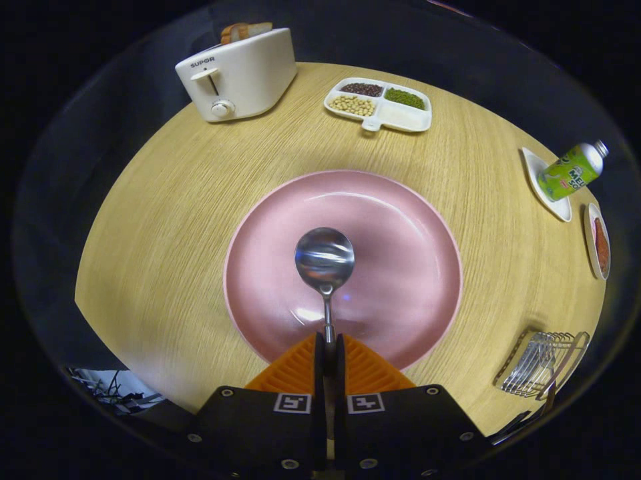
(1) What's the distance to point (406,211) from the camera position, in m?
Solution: roughly 0.200m
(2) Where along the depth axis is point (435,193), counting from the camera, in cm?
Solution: roughly 22.3cm
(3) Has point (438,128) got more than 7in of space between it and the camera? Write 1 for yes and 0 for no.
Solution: 1
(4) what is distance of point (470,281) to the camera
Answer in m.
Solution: roughly 0.187m
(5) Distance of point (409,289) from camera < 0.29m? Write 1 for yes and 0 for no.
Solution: 1
